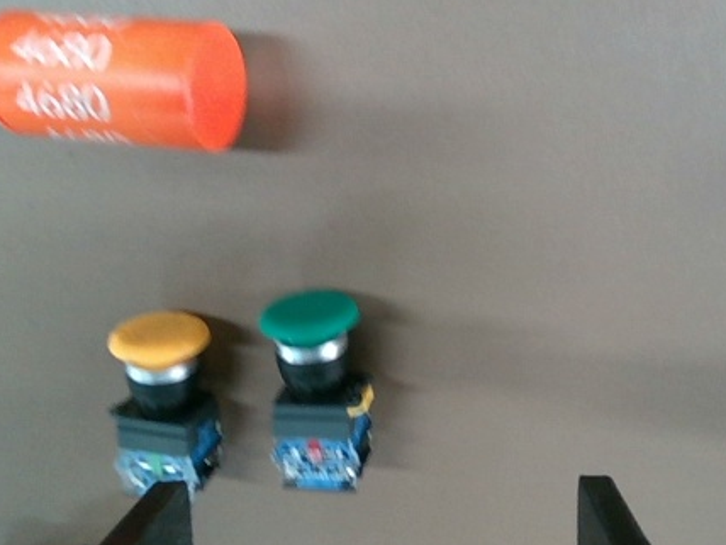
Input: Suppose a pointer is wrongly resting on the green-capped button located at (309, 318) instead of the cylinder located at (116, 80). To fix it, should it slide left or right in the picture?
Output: left
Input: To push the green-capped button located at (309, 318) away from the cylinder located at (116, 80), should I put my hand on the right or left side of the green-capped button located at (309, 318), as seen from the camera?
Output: left
